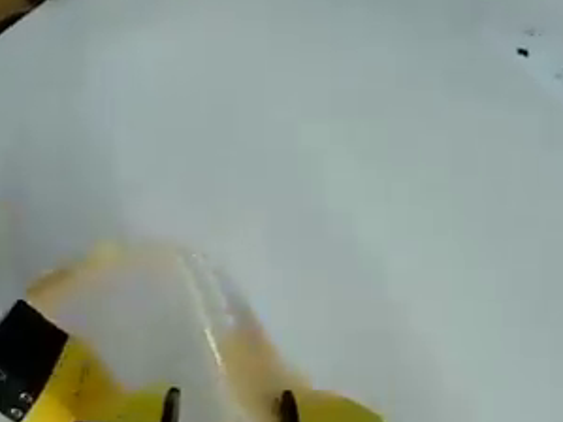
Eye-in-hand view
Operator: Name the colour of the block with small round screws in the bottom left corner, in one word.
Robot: Black
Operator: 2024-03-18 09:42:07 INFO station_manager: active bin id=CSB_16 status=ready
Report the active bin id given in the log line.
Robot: CSB_16
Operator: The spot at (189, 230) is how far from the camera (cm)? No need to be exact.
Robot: 24
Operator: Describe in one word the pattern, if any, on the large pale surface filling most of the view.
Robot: Plain
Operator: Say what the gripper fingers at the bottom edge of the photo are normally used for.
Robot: Grasping objects
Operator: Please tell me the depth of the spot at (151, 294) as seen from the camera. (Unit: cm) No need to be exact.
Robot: 22
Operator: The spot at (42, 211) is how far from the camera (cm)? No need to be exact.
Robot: 27
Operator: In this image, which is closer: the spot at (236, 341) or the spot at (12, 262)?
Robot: spot at (236, 341)
